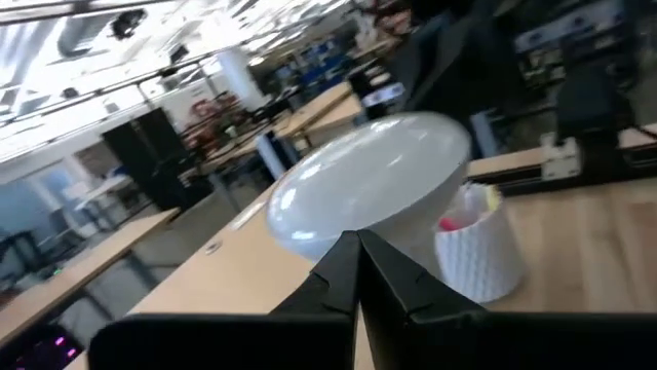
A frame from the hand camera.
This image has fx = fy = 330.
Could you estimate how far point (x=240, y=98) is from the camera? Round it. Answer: Roughly 14 ft.
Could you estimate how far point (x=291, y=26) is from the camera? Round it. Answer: Roughly 16 ft.
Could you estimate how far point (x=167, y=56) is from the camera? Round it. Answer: Roughly 14 ft.
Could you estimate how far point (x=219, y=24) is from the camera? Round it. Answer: Roughly 15 ft.
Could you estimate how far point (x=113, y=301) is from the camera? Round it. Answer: Roughly 9 ft.
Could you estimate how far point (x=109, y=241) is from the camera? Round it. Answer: Roughly 8 ft.
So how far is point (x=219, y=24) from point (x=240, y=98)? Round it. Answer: Roughly 4 ft.
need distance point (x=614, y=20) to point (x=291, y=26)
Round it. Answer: Roughly 17 ft.
